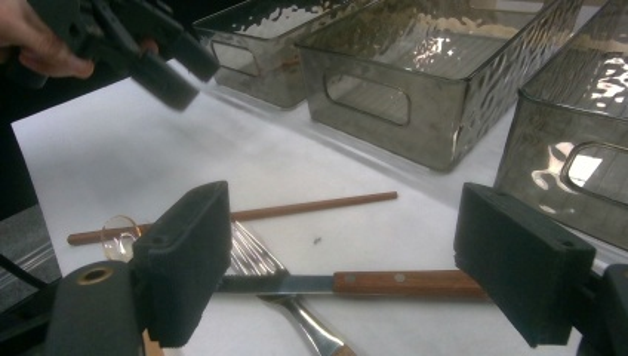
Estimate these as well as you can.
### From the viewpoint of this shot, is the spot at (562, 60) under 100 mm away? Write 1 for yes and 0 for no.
0

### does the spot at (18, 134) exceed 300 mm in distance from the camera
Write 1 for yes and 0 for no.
1

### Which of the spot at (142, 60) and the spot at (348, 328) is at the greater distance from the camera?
The spot at (142, 60) is farther.

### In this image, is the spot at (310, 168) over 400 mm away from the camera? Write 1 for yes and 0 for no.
0

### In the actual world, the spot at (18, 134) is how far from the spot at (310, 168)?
That's roughly 393 mm.

